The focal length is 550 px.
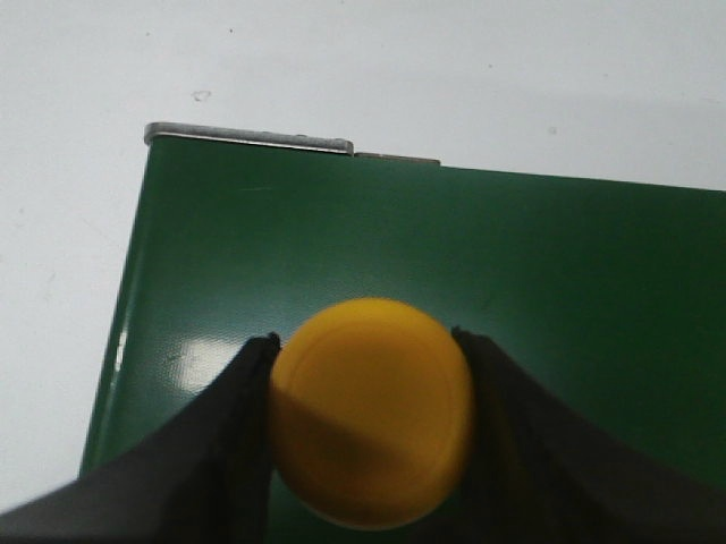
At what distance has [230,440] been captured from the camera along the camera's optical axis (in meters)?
0.083

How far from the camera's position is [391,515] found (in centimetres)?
10.0

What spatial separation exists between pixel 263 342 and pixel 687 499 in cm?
8.0

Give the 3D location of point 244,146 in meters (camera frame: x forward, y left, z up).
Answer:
(0.209, 0.045, 0.038)

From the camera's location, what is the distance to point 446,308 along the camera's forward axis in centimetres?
19.5

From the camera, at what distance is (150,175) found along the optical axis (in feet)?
0.687

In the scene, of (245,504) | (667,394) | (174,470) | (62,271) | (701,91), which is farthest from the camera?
(701,91)

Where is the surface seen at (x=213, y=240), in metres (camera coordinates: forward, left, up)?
(0.201, 0.054, 0.002)

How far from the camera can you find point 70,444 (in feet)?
0.819

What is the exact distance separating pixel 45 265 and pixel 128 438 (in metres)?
0.125

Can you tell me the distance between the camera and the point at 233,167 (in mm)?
207

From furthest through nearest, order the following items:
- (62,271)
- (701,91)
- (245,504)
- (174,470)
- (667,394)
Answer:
(701,91) > (62,271) > (667,394) > (245,504) > (174,470)

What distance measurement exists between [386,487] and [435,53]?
247mm

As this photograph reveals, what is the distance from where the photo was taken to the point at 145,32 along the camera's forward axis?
0.300m

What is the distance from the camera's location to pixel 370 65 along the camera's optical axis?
0.969 ft

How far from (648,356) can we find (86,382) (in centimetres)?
23.4

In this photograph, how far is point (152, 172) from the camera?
0.209 meters

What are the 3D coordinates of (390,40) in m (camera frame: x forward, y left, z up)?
(0.299, -0.014, 0.111)

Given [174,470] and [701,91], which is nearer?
[174,470]

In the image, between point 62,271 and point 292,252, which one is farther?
point 62,271

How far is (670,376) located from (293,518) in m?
0.134

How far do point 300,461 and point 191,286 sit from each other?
0.362 ft

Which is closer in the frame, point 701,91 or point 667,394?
point 667,394
